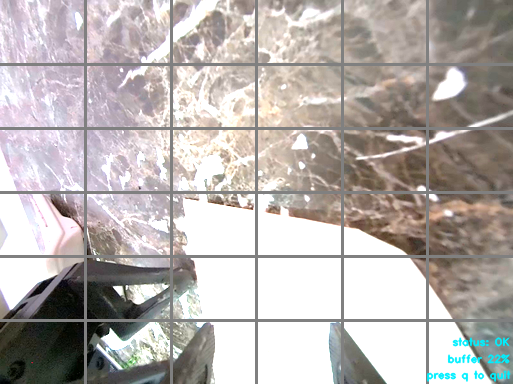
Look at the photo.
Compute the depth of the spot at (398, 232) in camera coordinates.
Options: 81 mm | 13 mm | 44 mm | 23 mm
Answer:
81 mm
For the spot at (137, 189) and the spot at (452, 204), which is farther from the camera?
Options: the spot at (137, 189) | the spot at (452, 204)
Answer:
the spot at (137, 189)
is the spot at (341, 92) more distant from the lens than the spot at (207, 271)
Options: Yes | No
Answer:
No
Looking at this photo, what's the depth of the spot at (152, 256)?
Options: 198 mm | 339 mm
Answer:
198 mm
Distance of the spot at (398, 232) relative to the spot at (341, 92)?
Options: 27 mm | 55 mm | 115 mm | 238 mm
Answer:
55 mm
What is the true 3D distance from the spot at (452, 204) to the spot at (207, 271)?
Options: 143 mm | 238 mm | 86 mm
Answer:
143 mm
